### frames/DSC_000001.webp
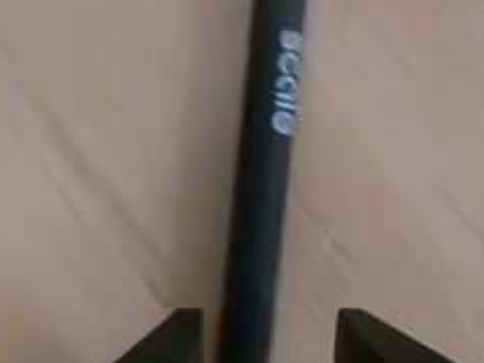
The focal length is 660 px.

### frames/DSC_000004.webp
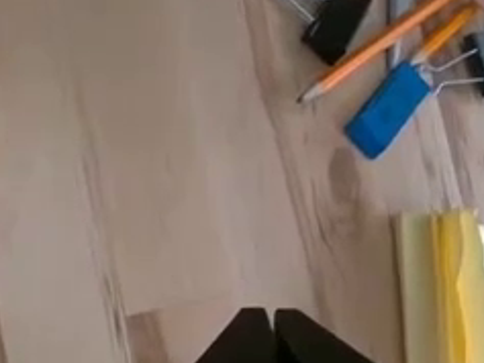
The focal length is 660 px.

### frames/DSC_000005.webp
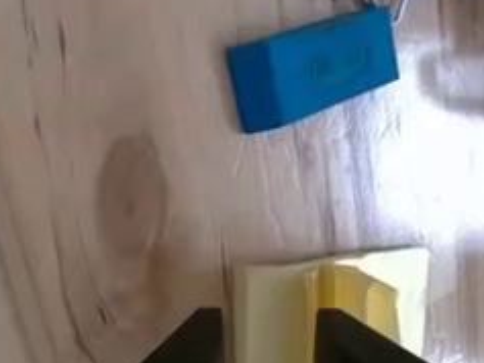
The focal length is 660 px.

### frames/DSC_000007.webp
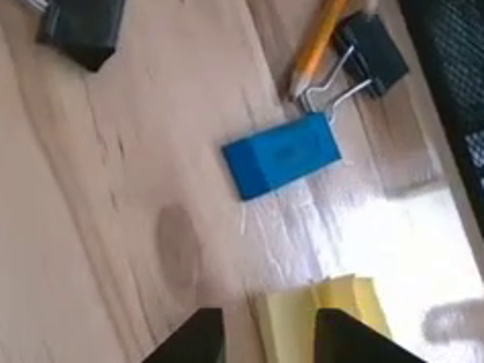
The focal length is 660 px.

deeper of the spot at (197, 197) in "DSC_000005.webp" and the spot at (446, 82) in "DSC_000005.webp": spot at (446, 82) in "DSC_000005.webp"
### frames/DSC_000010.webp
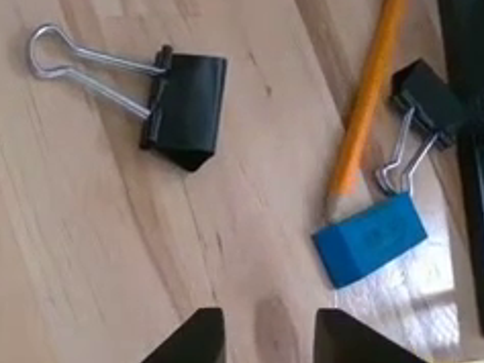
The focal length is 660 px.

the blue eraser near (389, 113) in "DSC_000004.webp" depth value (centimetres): 30.6
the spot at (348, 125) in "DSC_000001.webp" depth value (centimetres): 12.5
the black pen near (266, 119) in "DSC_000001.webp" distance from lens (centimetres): 12.1
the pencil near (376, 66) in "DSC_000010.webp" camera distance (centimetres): 26.3
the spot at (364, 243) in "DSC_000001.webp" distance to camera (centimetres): 12.5
